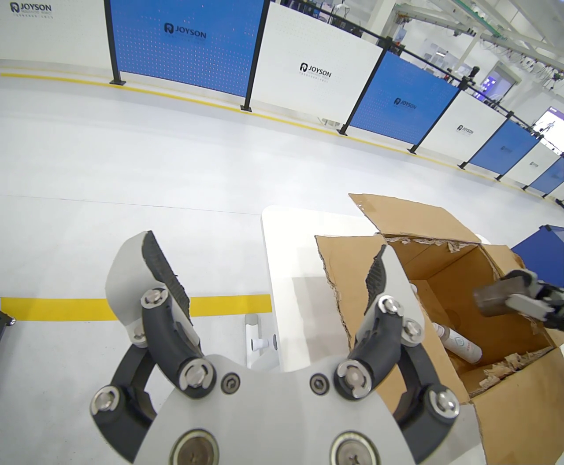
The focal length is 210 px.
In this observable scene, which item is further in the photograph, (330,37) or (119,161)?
(330,37)

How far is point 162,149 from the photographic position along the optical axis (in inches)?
65.36

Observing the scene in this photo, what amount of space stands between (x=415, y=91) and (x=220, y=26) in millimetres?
2434

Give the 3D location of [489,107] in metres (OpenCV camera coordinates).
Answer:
(3.109, -1.893, 2.756)

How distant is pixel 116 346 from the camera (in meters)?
0.809

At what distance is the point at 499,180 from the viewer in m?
4.199

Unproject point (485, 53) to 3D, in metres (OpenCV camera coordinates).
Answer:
(4.273, -3.729, 3.690)

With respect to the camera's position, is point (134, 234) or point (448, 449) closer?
point (448, 449)

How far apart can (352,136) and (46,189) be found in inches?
132.76

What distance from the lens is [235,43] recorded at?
2109mm

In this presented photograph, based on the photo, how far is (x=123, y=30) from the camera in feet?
6.029

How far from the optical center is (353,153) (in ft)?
8.764

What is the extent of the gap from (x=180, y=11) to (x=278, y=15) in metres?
0.945

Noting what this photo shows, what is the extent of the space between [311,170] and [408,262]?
5.977ft

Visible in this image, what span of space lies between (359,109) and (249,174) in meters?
2.022

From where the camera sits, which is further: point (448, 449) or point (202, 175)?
point (202, 175)

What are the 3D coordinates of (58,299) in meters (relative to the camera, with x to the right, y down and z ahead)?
(-0.922, 0.261, 0.842)

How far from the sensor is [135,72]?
2.138 meters

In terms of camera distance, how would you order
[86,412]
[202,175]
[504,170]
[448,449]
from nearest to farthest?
1. [448,449]
2. [86,412]
3. [202,175]
4. [504,170]

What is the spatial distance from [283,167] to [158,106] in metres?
1.427

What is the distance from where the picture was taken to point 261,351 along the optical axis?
92.7cm

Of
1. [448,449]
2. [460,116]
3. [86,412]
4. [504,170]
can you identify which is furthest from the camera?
[504,170]

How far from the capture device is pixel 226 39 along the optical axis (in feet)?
6.786
